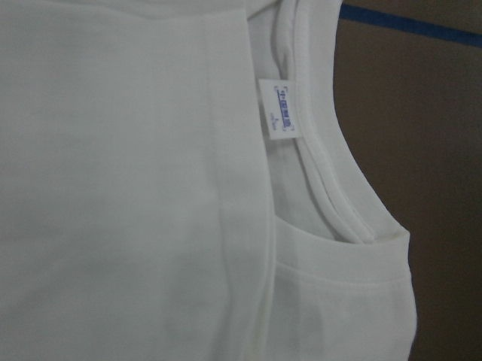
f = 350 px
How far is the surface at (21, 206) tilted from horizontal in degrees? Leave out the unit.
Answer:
8
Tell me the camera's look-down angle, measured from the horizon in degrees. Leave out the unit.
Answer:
69
